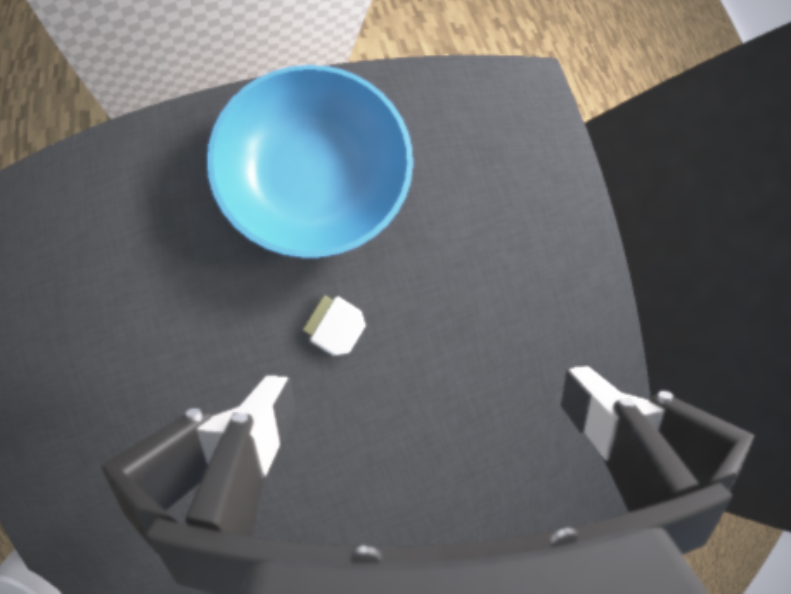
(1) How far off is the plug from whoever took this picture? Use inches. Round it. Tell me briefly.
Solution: Looks like 8 inches.
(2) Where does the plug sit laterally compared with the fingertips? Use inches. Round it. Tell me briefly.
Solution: Should be 2 inches left.
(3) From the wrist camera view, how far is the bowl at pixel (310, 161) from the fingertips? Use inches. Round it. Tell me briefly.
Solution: 6 inches, roughly.
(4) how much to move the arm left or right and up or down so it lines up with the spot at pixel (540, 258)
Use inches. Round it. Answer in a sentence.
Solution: Move 3 inches right and 1 inch up to align with the spot at pixel (540, 258).
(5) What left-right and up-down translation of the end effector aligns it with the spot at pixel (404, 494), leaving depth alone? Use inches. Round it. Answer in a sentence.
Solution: I'd say 0 inches left and 4 inches down.
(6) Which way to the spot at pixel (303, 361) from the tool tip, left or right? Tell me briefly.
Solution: Left, that's it.
